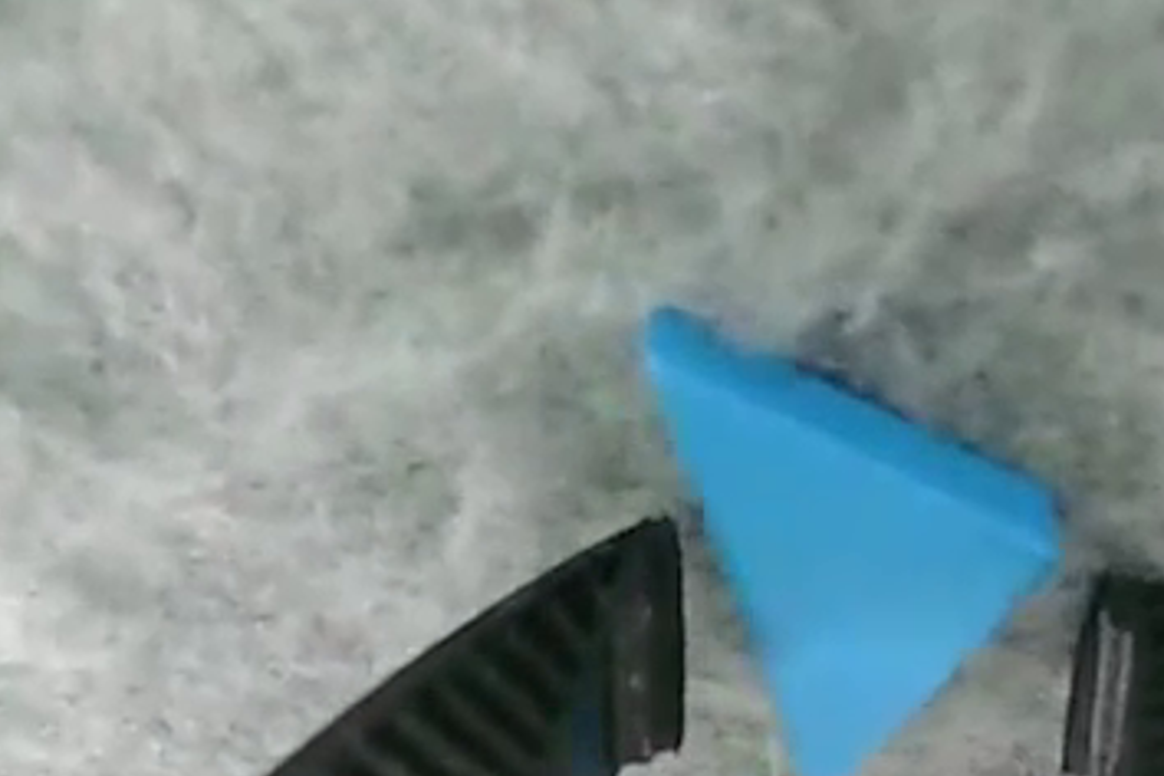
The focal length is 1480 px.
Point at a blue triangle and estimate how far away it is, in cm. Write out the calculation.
Position in the image: (853, 540)
Endpoints: (722, 561), (989, 460)
Apparent size = sqrt((989 - 722)^2 + (561 - 460)^2) = 285 px
Physical size: about 2.2 cm
Depth = focal length * physical size / apparent size = 1480 * 2.2 / 285 = 11.4 cm
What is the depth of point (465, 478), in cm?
12.1
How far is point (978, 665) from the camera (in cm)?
12.6
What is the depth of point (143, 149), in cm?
10.8
